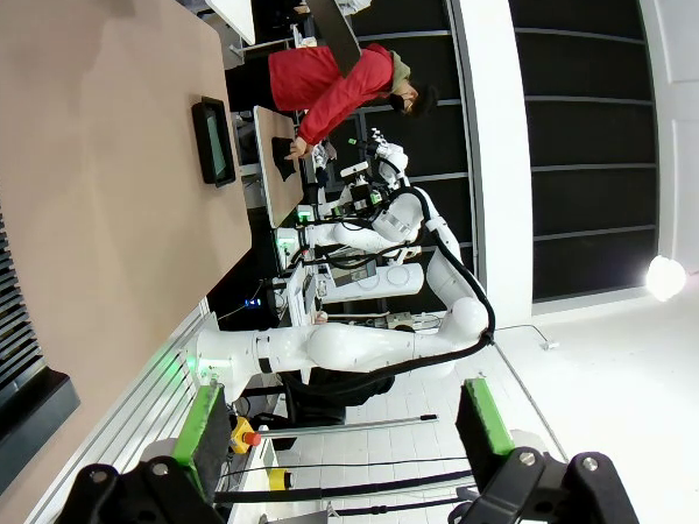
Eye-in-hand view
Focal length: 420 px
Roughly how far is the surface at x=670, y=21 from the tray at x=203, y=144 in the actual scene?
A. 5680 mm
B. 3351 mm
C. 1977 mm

A. 5680 mm

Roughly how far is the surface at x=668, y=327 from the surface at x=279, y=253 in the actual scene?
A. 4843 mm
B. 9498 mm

A. 4843 mm

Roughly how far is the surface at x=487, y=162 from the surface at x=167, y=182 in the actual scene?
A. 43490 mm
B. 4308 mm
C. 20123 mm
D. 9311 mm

B. 4308 mm

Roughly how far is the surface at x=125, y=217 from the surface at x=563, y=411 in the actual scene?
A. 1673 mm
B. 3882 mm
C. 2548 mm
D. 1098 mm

B. 3882 mm

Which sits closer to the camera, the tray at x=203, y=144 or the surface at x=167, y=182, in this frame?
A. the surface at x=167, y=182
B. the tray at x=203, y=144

A. the surface at x=167, y=182

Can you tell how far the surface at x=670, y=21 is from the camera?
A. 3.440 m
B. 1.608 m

A. 3.440 m

